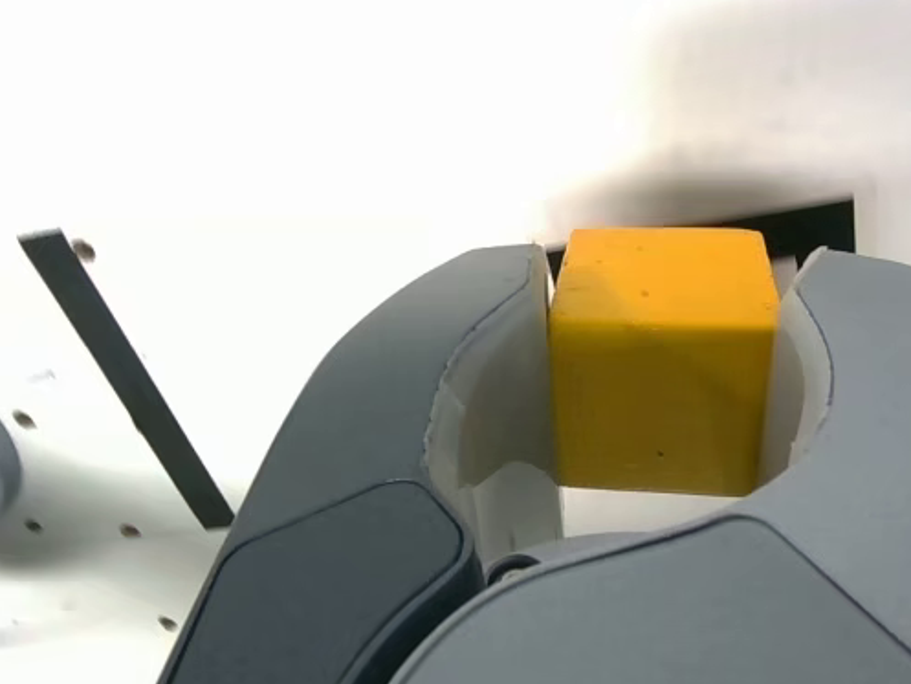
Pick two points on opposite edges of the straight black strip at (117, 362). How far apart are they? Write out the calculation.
Physical size: about 14.7 cm
Edge pixels: (37, 232), (218, 526)
Apparent size = sqrt((218 - 37)^2 + (526 - 232)^2) = 345 px
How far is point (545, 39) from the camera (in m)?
0.206
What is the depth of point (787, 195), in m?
0.221
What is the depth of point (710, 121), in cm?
21.2
